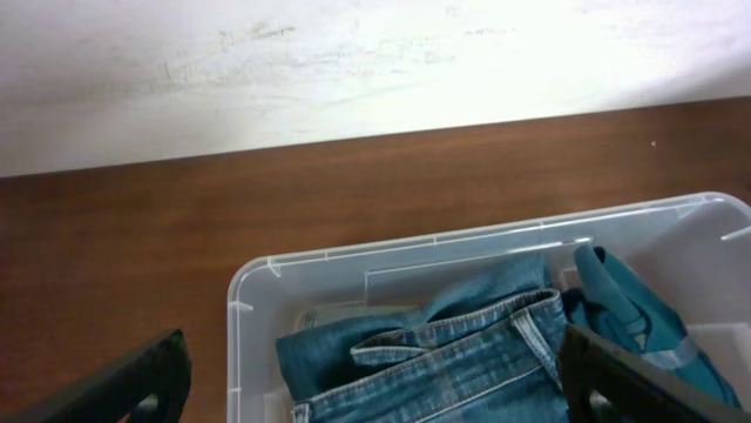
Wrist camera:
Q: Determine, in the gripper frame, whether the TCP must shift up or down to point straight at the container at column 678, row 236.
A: It's down in the gripper's frame.
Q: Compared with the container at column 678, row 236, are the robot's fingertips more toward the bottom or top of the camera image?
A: The robot's fingertips are nearer the bottom of the camera image than the container at column 678, row 236.
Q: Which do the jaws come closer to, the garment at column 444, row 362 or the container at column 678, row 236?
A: The garment, it's closer.
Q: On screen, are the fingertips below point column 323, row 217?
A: Yes.
